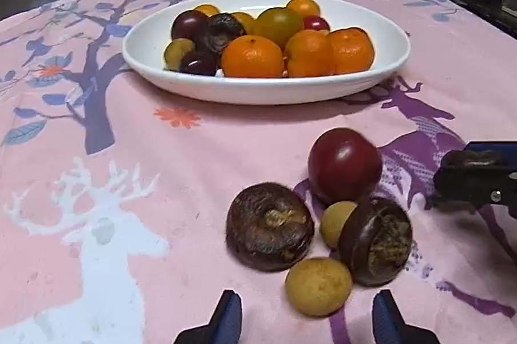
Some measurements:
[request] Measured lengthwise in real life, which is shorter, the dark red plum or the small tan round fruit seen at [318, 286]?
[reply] the small tan round fruit
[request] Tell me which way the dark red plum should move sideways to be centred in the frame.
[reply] left
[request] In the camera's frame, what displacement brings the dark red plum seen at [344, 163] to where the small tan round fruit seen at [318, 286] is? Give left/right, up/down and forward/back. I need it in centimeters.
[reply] 1.3 cm left, 5.2 cm down, 3.1 cm back
